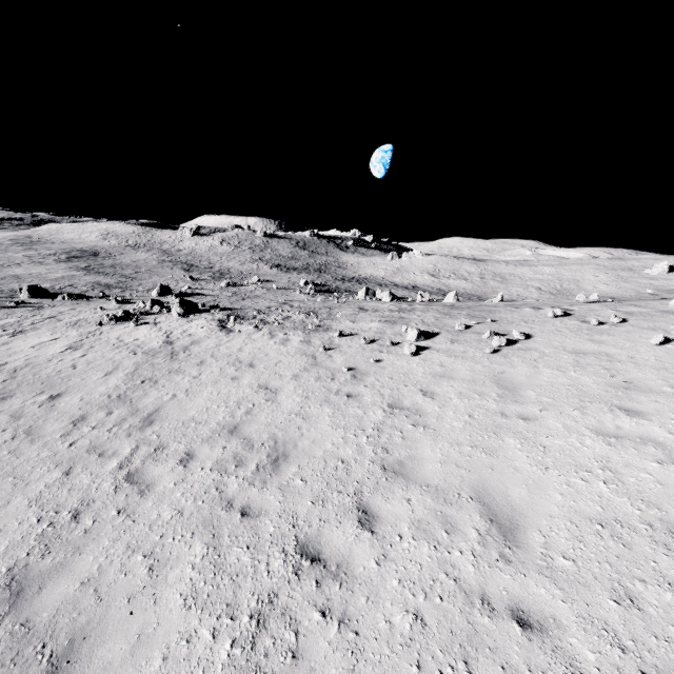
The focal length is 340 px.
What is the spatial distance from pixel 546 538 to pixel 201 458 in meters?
6.35

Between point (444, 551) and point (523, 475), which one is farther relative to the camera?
point (523, 475)

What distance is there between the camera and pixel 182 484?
256 inches

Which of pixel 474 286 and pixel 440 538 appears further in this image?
pixel 474 286

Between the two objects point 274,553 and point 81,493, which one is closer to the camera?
point 274,553

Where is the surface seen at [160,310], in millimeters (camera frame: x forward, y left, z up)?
(24516, 12832, 1954)

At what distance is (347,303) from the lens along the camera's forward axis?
26.3m

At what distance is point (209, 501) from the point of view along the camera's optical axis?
604cm

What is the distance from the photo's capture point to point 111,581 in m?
4.79

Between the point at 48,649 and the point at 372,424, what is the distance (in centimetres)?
594

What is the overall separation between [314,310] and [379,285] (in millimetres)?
37726

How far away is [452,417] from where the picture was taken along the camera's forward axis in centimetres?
770

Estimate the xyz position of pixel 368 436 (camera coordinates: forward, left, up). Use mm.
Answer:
(7410, -683, -2188)

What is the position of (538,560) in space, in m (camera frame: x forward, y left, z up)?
(4.52, -2.70, -3.00)

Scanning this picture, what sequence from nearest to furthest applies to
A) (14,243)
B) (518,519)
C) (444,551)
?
(444,551) < (518,519) < (14,243)

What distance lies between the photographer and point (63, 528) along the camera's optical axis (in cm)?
570

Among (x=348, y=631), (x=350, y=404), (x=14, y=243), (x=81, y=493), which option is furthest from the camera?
(x=14, y=243)

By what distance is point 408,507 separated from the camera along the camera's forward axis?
219 inches

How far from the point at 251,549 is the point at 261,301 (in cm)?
2640

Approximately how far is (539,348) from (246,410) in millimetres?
9120

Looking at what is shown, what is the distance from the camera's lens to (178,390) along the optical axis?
1052 cm

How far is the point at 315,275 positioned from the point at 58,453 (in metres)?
62.1

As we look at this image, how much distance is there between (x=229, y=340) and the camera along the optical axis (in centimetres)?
1548
